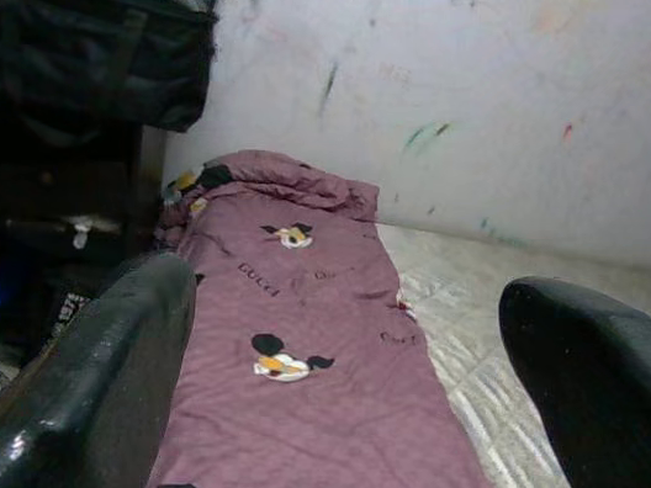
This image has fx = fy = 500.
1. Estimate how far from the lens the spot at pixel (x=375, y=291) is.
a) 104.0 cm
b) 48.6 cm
a)
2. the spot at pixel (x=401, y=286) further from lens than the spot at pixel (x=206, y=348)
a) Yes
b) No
a)
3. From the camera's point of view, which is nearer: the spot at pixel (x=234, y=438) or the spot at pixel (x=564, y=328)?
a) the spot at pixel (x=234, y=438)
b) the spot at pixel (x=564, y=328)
b)
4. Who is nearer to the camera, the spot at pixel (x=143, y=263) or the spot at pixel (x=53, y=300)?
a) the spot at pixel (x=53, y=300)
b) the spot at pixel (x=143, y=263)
b)
